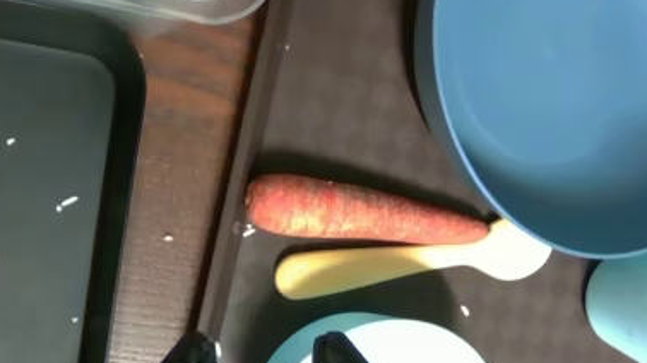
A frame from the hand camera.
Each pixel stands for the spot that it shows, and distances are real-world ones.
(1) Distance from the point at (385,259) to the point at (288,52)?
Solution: 11.1 centimeters
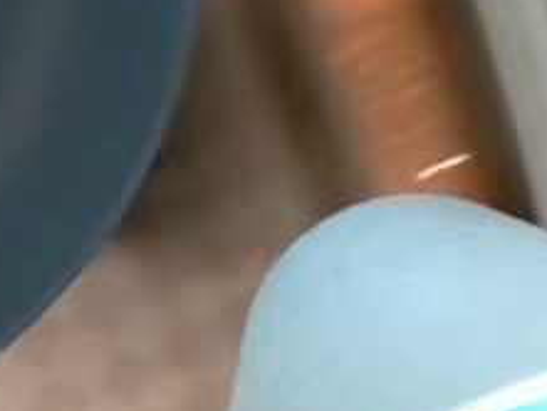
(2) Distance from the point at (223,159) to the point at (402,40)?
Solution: 7.4 centimeters
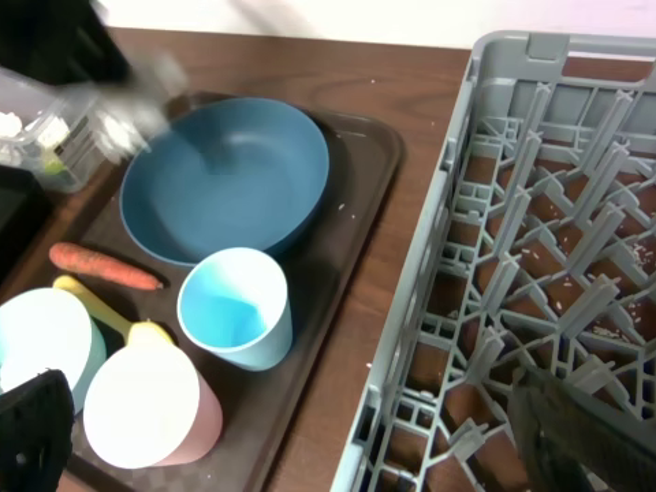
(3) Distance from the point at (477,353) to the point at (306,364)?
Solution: 13.1 centimeters
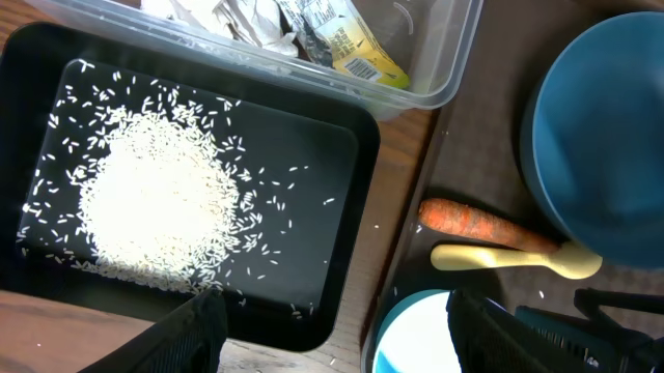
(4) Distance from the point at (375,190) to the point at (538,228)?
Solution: 15.4 centimeters
